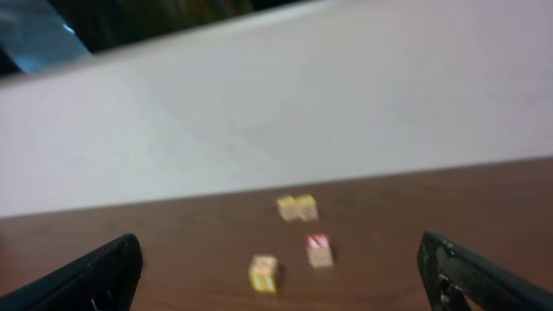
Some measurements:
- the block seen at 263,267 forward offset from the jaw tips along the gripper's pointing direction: 202 mm
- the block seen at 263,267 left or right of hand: left
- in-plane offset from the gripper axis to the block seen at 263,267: left 14 mm; down 218 mm
